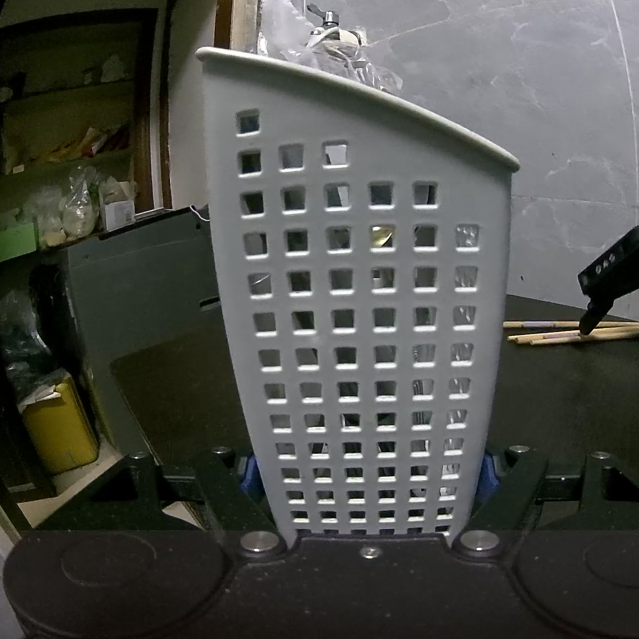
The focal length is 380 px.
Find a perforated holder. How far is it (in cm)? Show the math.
Location: (366, 308)
Opposite edges: (220, 294), (505, 294)
Size in pixels = 505 - 220 = 285 px
Real size ≈ 6.6 cm
Depth = focal length · real size / size in pixels = 380 · 6.6 / 285 = 8.8 cm
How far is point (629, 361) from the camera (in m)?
0.287
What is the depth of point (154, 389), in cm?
27.4
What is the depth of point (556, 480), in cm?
8.6
